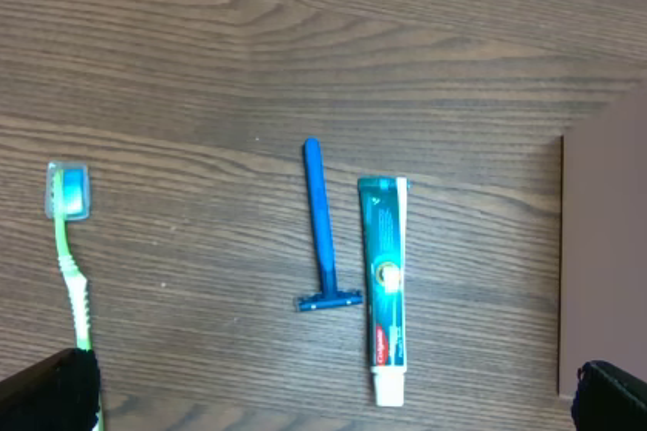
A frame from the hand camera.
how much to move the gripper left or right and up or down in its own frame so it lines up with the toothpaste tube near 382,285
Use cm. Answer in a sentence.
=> Move 3.0 centimetres right and 11.0 centimetres down.
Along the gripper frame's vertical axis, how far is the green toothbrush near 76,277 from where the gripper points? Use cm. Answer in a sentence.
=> It's 10.0 centimetres down in the gripper's frame.
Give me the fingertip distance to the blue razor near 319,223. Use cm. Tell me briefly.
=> About 22.5 centimetres straight-line.
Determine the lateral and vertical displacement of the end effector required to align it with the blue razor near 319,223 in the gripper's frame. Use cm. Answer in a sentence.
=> You'd move 0.9 centimetres left and 8.1 centimetres down.
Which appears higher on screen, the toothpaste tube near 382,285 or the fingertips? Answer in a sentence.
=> In the photo, the toothpaste tube near 382,285 appears higher than the fingertips.
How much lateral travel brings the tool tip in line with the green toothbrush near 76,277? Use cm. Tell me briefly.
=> Approximately 15.4 centimetres left.
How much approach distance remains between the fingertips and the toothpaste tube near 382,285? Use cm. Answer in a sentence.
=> The toothpaste tube near 382,285 is 18.4 centimetres ahead.
